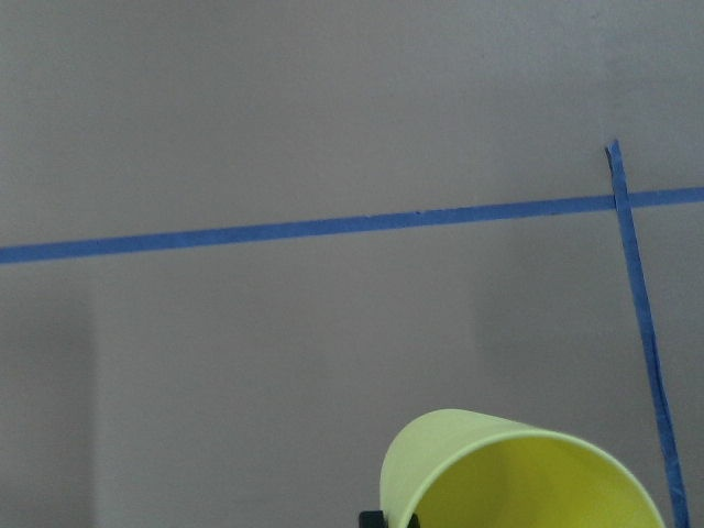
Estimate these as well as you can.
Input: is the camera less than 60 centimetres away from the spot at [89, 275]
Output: Yes.
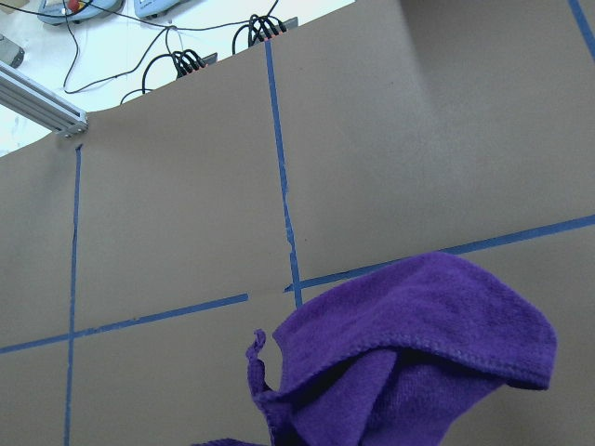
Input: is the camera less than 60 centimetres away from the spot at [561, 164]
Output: Yes.
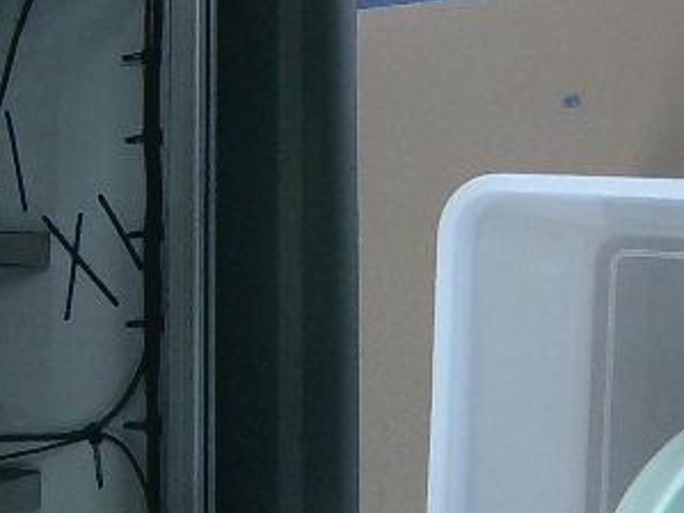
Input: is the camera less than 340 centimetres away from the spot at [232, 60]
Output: Yes.
